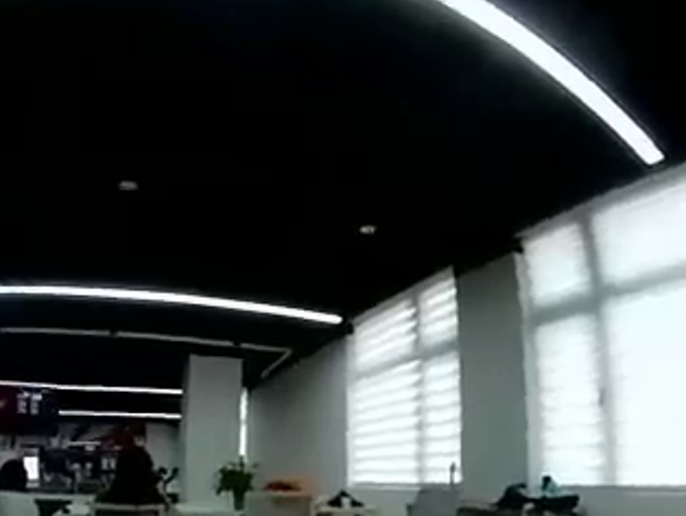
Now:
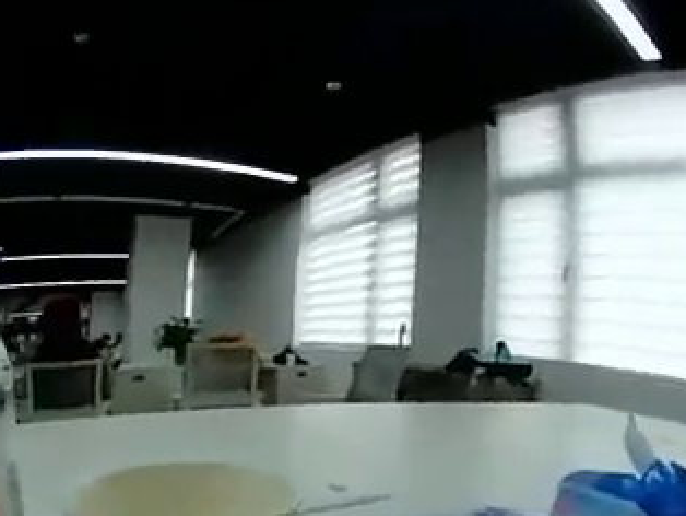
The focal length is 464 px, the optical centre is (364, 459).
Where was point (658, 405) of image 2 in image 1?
out of view
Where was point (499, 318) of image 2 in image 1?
[543, 450]
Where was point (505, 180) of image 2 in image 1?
[537, 308]
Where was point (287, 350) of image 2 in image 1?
[342, 493]
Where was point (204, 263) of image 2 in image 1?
[256, 402]
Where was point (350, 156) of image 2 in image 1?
[389, 294]
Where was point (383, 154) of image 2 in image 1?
[420, 290]
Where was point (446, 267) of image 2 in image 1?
[490, 403]
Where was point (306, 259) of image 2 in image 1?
[355, 399]
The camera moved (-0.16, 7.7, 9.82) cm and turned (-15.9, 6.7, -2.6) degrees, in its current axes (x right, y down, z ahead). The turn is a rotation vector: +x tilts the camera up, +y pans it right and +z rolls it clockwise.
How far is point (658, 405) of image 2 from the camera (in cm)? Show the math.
Match in image 1: out of view, so can't triangulate
Estimated depth ~ 190.8 cm
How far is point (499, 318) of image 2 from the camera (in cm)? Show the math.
Match in image 1: (543, 450)
Lens distortion: too large to triangulate
Estimated depth ~ 271.5 cm
